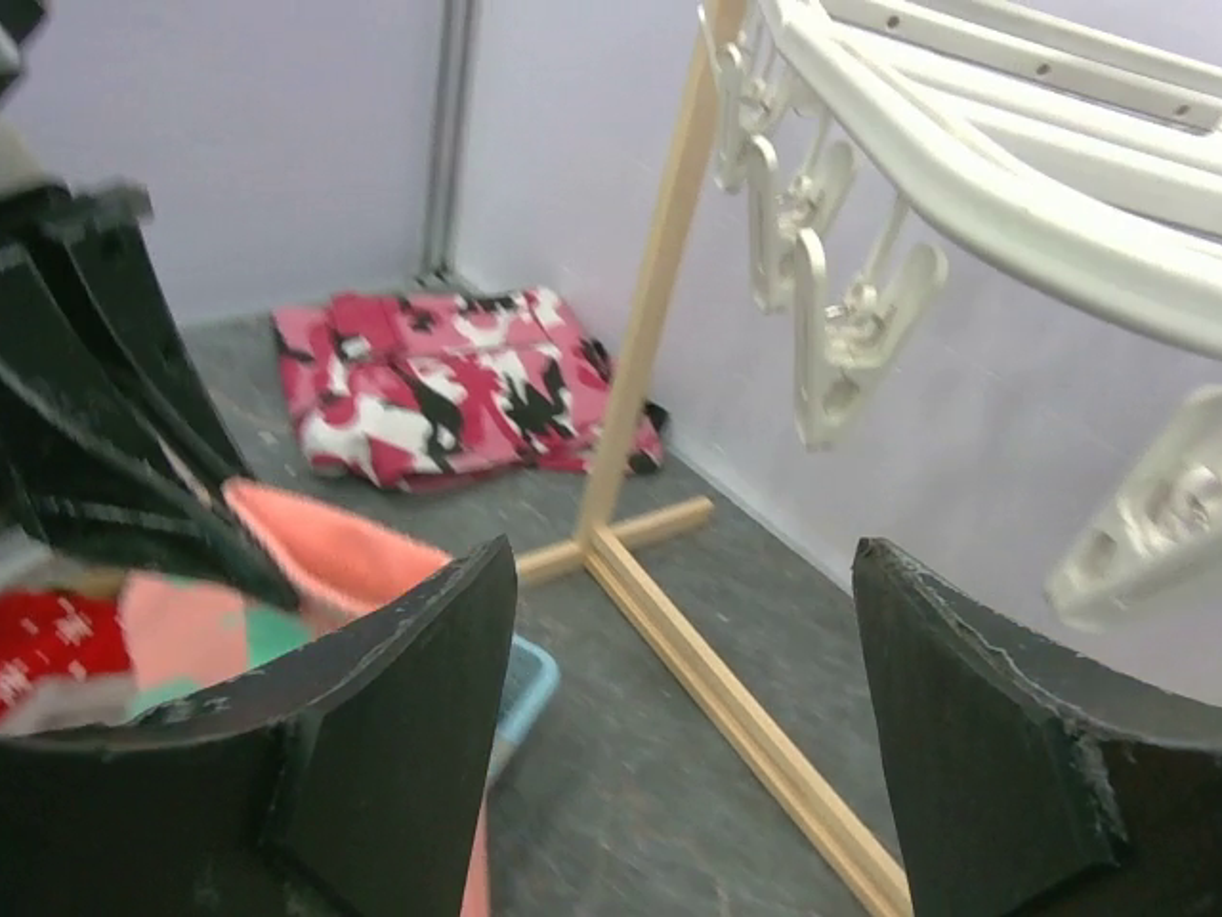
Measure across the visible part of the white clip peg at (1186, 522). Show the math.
Real size ≈ 2.7 cm
Endpoints: (1151, 446), (1217, 588)
Size in the image = √((1217 − 1151)² + (588 − 446)²) = 157 px
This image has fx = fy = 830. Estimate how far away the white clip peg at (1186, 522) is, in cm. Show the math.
Depth = focal length × real size ÷ size in the image = 830 × 2.7 ÷ 157 = 14.3 cm
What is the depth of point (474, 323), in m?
0.861
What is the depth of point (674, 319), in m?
0.839
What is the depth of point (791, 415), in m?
0.776
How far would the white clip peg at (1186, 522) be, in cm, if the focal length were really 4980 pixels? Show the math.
Depth = focal length × real size ÷ size in the image = 4980 × 2.7 ÷ 157 = 85.6 cm
